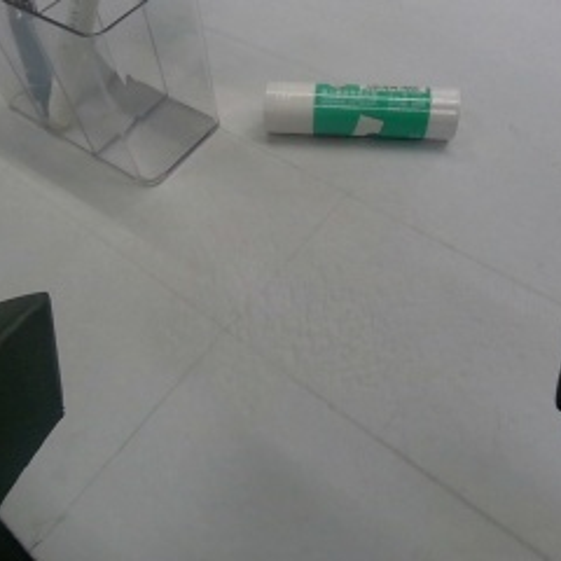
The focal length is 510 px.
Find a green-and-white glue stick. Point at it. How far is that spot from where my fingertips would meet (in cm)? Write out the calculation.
Where the fingertips would meet: pixel (301, 309), depth ≈ 11.2 cm
Green-and-white glue stick: pixel (391, 111), depth ≈ 25.0 cm
Ahead = object depth - fingertip depth = 25.0 - 11.2 = 13.8 cm
Right of the fingertips ≈ 5.6 cm
Down from the fingertips ≈ -9.0 cm
Total distance = √(ahead² + right² + down²) = √(13.8² + 5.6² + (-9.0)²) = 17.4 cm
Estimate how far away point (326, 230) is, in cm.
24.2
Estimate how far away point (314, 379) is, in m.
0.205
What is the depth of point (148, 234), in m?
0.250
